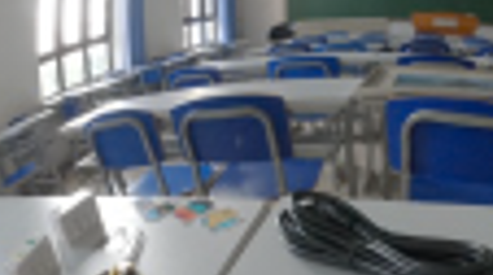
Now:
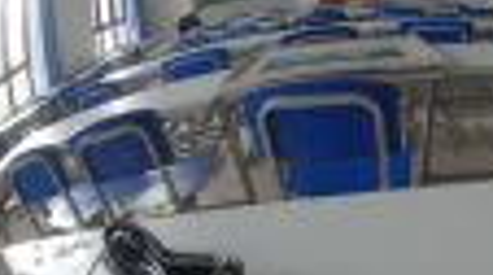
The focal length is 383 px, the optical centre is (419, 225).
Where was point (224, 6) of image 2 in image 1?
[318, 22]
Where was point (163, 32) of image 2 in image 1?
[254, 37]
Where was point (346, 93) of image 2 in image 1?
out of view
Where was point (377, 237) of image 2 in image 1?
out of view
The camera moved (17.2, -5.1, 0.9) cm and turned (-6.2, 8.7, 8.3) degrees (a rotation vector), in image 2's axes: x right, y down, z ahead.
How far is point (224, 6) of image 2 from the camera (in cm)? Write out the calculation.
Match in image 1: (318, 22)
Lens distortion: too large to triangulate
Depth ≈ 505.0 cm
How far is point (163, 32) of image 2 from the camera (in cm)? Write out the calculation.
Match in image 1: (254, 37)
Lens distortion: too large to triangulate
Depth ≈ 495.6 cm
